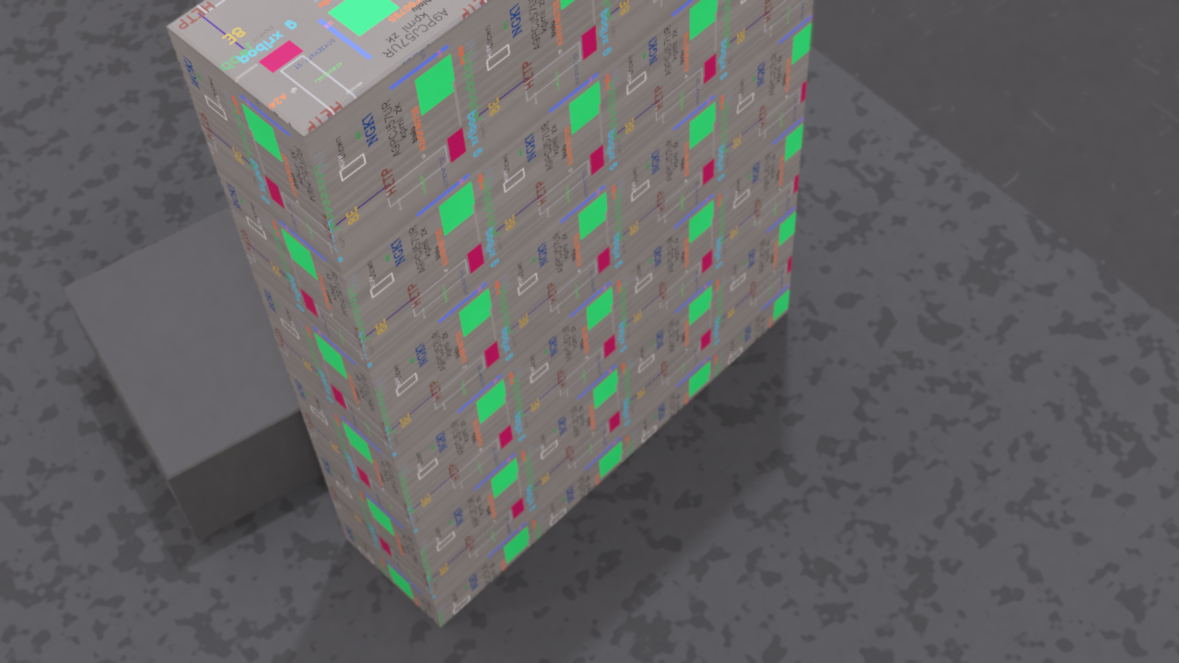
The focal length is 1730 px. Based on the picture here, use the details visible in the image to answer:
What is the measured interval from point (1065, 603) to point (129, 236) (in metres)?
0.432

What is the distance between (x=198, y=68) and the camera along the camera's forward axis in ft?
1.482

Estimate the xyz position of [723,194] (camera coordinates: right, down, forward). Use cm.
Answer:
(4.8, -4.9, 62.2)

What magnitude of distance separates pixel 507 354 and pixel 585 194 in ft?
0.204

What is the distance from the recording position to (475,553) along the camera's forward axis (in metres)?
0.645

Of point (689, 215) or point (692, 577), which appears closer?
point (689, 215)

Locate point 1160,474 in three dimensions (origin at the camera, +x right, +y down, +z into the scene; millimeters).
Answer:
(226, 57, 684)

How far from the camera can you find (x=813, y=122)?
79.6cm

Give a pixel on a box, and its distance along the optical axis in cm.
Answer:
(499, 239), 52.4 cm

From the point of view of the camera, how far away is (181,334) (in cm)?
68.3

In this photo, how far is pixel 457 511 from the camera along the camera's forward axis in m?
0.612

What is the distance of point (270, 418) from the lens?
2.162 feet

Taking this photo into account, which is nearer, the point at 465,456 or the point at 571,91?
the point at 571,91

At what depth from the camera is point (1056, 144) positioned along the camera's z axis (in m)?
1.615

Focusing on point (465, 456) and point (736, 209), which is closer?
point (465, 456)

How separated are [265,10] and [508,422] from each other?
19.8cm

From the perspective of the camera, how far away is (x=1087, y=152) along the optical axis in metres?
1.608

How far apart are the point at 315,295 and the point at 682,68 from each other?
13.8cm
